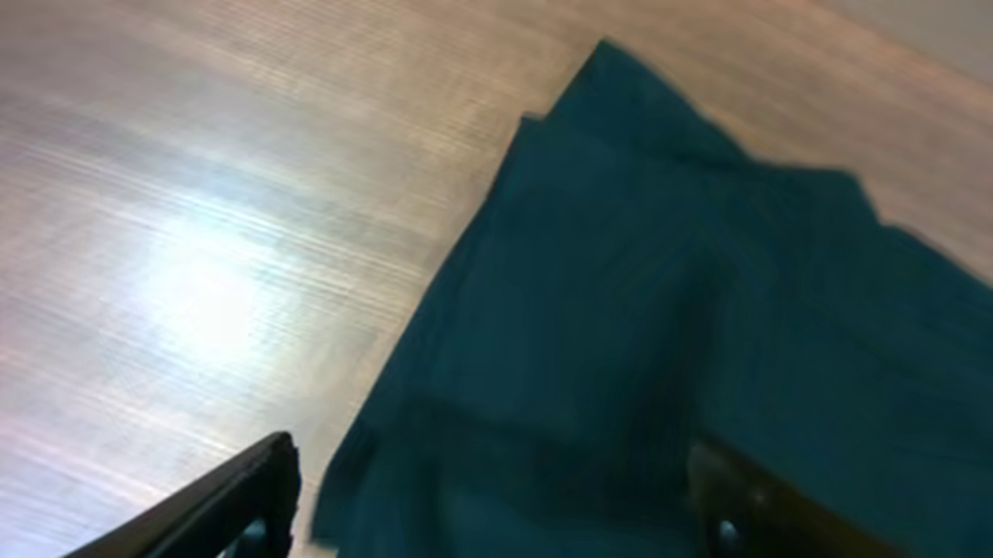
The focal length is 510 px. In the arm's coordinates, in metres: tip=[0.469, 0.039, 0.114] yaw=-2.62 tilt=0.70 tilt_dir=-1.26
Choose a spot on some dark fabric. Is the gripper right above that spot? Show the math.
Dark fabric: pixel (667, 341)
Where the gripper would land: (443, 423)
Gap right in the image ~ 0.105 m
Gap up in the image ~ 0.039 m
Image right, in the arm's axes = (cos(yaw), sin(yaw)) = (cos(-2.62), sin(-2.62)) = (-0.867, -0.498)
Image up, in the arm's axes = (-sin(yaw), cos(yaw)) = (0.498, -0.867)
Move = gap right * image right + gap up * image up = 0.105 * (-0.867, -0.498) + 0.039 * (0.498, -0.867) = (-0.072, -0.086) m
New position = tip + move = (0.469, 0.039) + (-0.072, -0.086) = (0.397, -0.047) m
Distance to move = sqrt((-0.072)**2 + (-0.086)**2) = 0.112 m
Lined up (within 0.02 m)? 0.112 >= 0.02, so no
